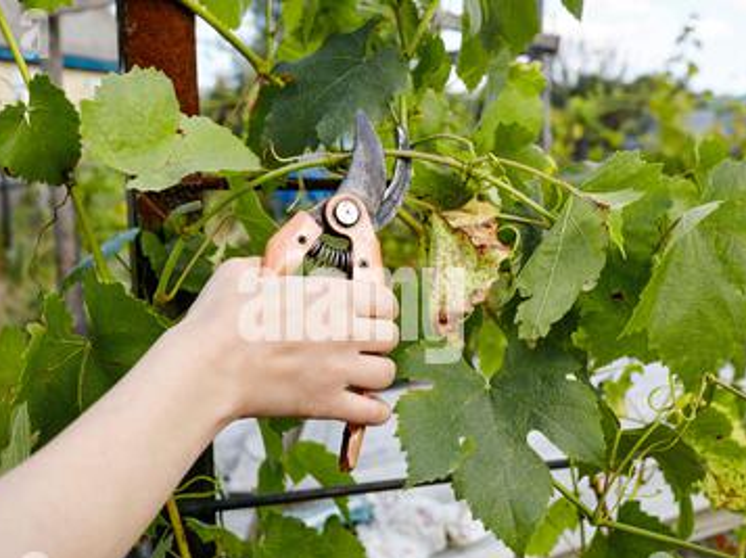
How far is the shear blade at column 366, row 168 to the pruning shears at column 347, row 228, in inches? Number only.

2

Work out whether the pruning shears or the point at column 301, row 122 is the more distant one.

point at column 301, row 122

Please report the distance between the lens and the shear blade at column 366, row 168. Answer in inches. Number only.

31

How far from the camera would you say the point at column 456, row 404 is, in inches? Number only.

33

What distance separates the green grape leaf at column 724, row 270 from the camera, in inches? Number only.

33

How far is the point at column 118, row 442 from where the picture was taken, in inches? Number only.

25

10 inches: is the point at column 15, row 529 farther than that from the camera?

yes

